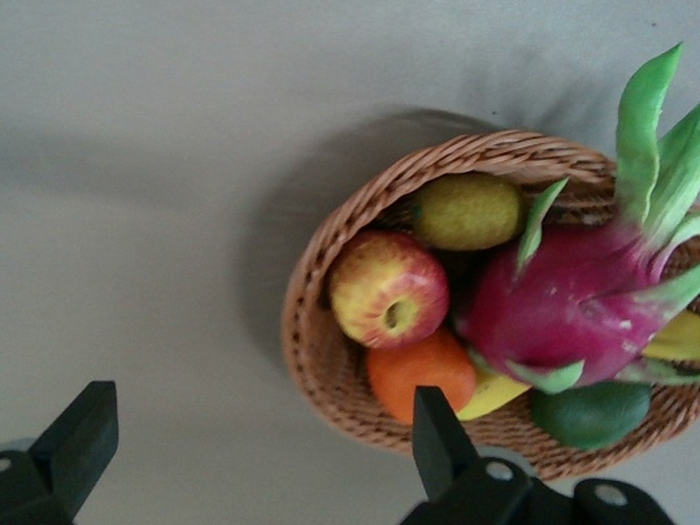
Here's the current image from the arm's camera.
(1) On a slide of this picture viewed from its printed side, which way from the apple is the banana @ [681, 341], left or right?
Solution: Right.
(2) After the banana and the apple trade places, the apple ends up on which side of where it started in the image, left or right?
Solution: Right.
